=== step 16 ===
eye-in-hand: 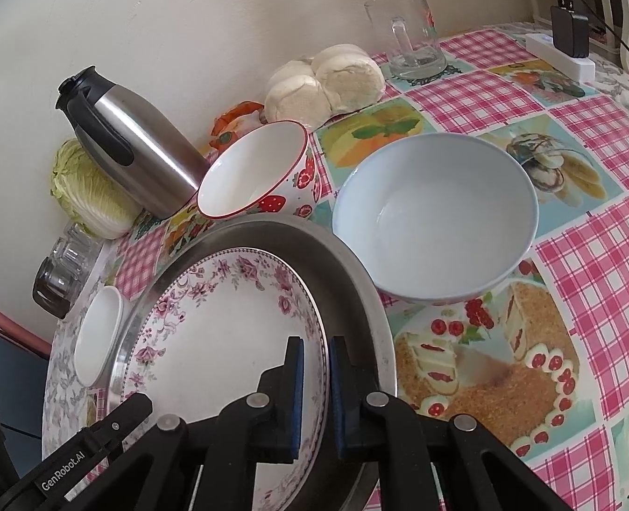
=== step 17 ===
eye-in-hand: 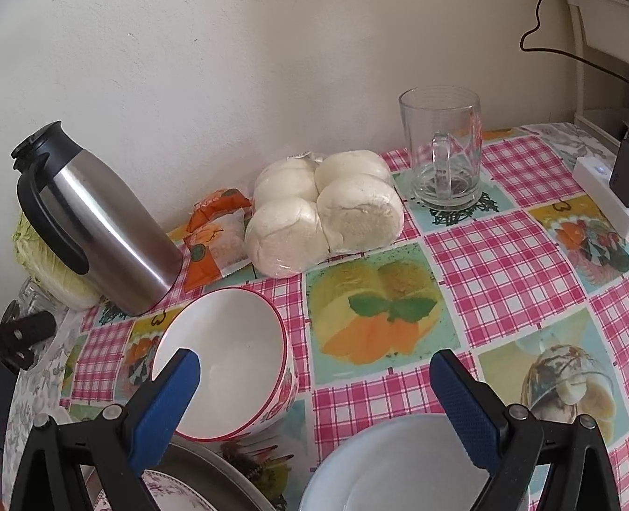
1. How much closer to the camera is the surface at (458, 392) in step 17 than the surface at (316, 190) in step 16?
16 centimetres
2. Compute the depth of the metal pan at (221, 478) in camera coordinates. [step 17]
12 centimetres
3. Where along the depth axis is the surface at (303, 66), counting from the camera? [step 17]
34 centimetres
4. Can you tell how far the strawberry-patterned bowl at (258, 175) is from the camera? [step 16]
26 centimetres
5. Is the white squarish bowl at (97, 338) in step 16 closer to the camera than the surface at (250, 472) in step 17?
no
